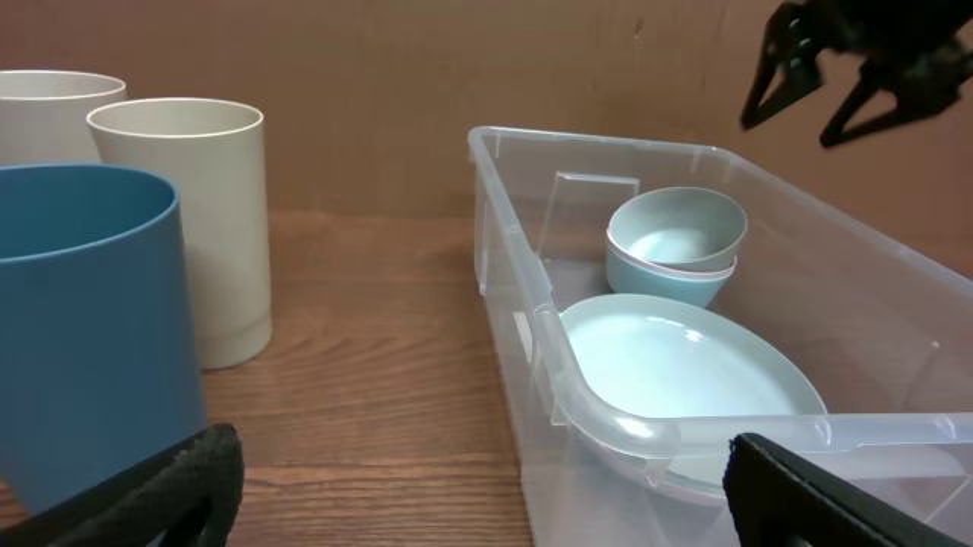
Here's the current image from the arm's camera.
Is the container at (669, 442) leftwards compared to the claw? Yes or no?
No.
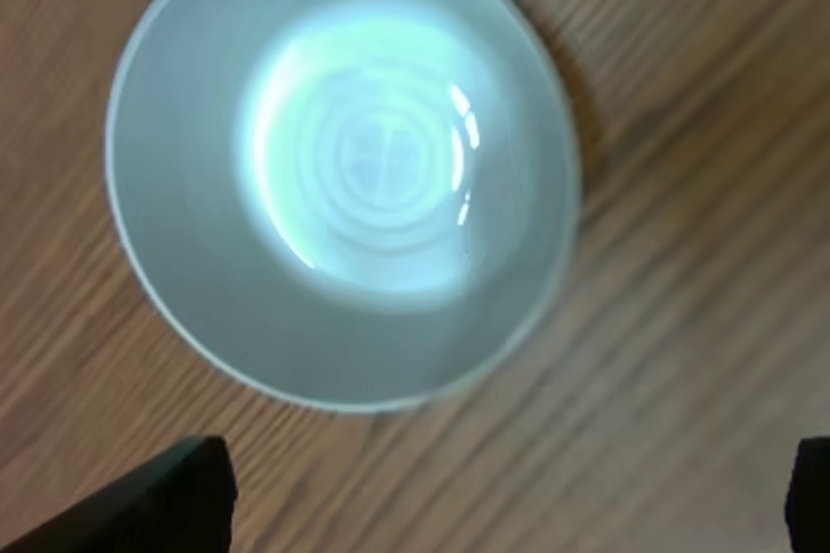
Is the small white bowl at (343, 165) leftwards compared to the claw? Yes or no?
Yes.
